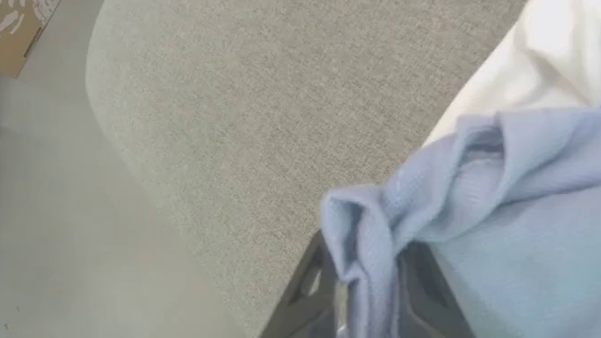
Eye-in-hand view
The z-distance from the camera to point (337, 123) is 0.202 meters.
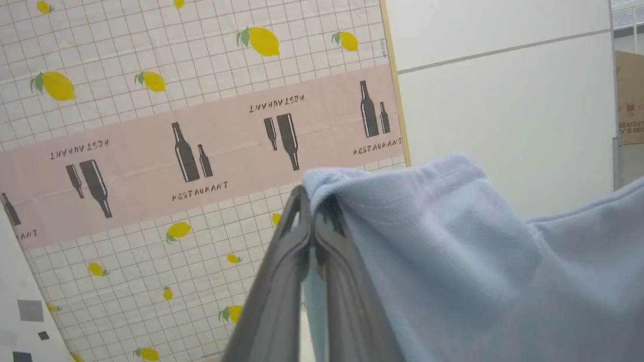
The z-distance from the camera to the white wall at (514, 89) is 1.261 meters.
